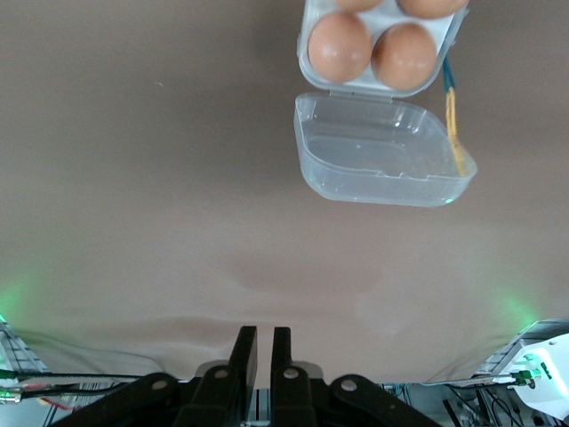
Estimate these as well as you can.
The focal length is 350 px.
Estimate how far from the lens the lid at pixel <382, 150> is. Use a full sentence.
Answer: The distance between the lens and the lid at pixel <382, 150> is 24.8 centimeters.
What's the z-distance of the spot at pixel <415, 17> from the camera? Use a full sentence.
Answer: Measured from the camera, the spot at pixel <415, 17> is 21.5 centimeters away.
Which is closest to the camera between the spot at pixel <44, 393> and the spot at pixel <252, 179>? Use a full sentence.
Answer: Looking at the spot at pixel <44, 393> and the spot at pixel <252, 179>, the camera sits closer to the spot at pixel <252, 179>.
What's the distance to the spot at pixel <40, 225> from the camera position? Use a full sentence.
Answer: The z-distance from the camera to the spot at pixel <40, 225> is 36.9 centimeters.
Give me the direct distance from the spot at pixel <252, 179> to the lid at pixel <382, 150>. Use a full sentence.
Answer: From the spot at pixel <252, 179> to the lid at pixel <382, 150> it is 14.3 centimeters.
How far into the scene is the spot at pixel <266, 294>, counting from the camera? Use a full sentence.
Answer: Seen from the camera, the spot at pixel <266, 294> lies at a depth of 48.2 centimeters.
